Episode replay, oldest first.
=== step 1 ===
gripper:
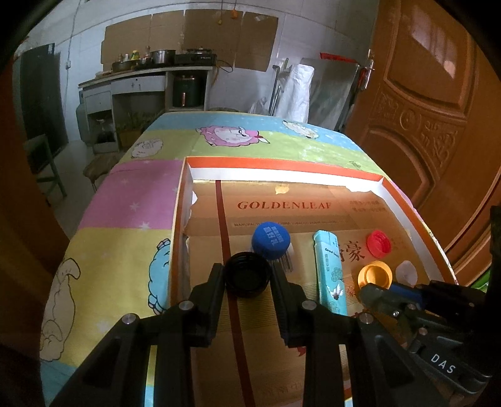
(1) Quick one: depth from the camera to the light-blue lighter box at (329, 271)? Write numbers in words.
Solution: Fourteen centimetres
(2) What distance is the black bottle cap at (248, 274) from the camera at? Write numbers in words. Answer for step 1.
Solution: Thirteen centimetres
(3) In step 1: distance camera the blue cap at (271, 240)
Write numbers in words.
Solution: Fourteen centimetres
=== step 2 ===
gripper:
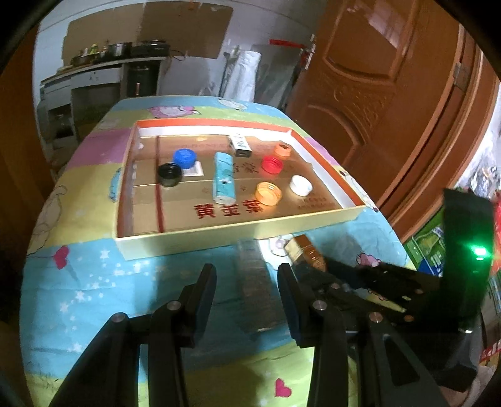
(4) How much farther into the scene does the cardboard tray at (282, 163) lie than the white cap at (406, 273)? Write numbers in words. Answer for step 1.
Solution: Seven centimetres
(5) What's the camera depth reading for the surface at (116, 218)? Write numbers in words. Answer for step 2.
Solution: Thirteen centimetres
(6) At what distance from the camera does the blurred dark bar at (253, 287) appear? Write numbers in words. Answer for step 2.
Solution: Fourteen centimetres
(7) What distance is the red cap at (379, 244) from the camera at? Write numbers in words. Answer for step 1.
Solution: Seventeen centimetres
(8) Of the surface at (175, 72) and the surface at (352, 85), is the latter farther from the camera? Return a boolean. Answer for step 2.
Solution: False
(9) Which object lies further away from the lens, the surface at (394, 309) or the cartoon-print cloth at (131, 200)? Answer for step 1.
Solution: The cartoon-print cloth at (131, 200)
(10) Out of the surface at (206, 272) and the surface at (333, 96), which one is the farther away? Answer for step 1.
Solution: The surface at (333, 96)
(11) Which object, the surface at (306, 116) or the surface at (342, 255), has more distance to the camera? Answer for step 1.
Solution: The surface at (306, 116)
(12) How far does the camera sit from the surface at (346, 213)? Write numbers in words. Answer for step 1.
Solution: Twenty-one centimetres
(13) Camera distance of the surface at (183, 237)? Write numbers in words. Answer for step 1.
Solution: Fifteen centimetres
